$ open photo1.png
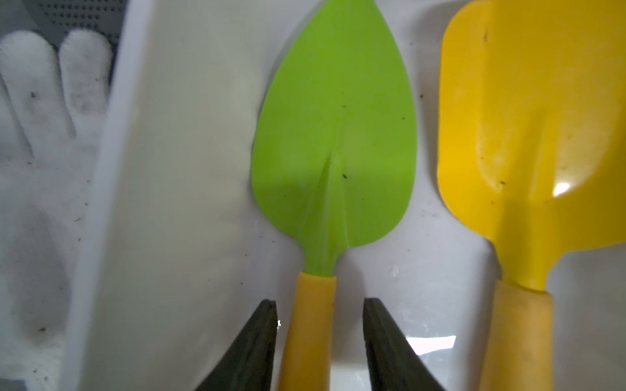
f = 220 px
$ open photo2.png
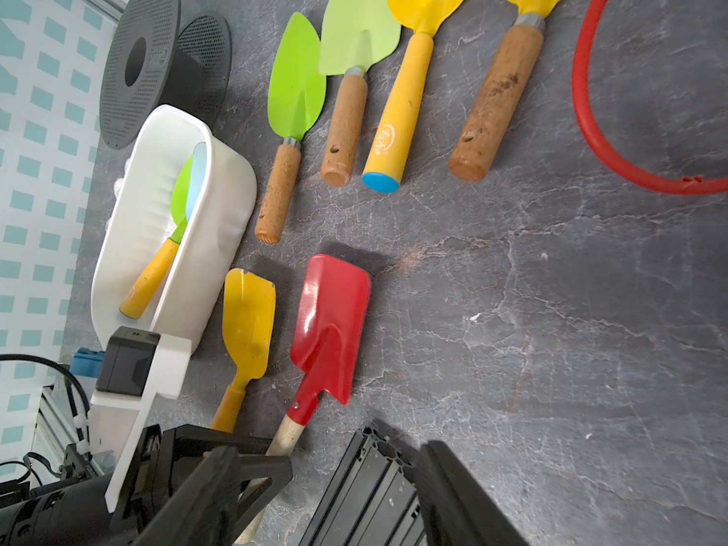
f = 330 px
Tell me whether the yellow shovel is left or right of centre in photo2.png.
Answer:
Left
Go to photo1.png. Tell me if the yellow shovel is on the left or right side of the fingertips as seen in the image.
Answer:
Right
